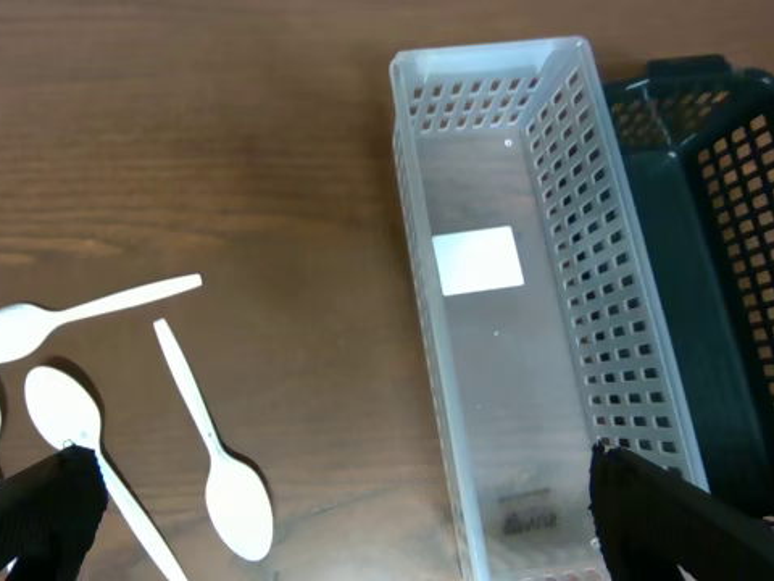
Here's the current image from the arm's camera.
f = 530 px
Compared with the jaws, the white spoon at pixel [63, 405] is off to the left.
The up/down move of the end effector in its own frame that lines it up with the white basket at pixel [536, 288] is 93 millimetres down.
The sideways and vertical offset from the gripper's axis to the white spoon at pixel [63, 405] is 181 millimetres left and 145 millimetres down.
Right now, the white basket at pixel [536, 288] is 321 millimetres from the gripper tips.
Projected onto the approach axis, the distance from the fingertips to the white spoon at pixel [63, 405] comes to 202 millimetres.
